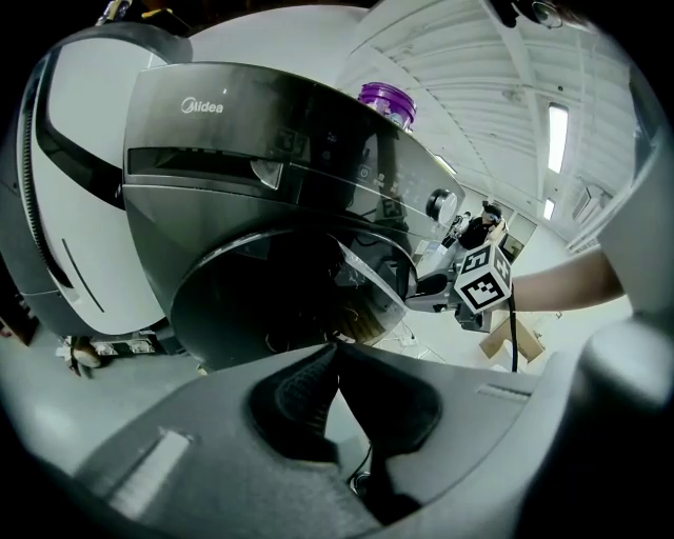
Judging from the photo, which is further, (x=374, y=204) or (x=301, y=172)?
(x=374, y=204)

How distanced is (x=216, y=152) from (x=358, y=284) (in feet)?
0.795

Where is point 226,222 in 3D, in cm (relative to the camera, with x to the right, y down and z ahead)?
(-12.5, -5.3, 15.9)

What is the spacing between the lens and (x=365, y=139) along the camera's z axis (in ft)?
0.498

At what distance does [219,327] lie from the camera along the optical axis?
0.201m

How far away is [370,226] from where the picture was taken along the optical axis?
0.231m

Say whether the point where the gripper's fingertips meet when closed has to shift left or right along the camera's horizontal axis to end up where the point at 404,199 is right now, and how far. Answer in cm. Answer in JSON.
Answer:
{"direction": "right", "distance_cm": 9.9}

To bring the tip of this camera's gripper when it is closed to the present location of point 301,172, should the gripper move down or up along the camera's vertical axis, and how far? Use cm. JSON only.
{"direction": "up", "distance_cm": 15.8}

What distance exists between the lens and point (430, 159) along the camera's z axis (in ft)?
0.638

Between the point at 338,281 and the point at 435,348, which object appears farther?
the point at 435,348

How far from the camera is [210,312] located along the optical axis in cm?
18.0

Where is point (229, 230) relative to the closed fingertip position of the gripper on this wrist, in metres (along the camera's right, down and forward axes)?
(-0.133, -0.099, 0.055)

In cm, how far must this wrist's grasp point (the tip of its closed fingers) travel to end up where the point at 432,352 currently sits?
196.7

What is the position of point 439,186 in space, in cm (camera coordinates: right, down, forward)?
(18.4, -14.5, 23.5)

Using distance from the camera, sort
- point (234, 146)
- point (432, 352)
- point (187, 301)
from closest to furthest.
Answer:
point (234, 146)
point (187, 301)
point (432, 352)

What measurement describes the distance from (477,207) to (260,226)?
6402 mm

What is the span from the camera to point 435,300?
0.263 m

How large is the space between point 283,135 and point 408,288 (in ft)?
1.085

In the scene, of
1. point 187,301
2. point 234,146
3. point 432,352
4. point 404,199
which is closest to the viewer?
point 234,146

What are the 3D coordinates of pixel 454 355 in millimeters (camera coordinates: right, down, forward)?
(1466, 1072, 1552)

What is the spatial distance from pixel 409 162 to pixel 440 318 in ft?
7.527

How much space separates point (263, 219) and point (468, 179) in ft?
21.202

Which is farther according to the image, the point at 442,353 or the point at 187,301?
the point at 442,353

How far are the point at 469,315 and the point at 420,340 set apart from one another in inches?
64.68

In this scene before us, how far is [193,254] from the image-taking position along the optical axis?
0.534ft

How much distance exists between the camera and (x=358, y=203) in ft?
0.658

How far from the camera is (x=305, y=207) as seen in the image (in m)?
0.181
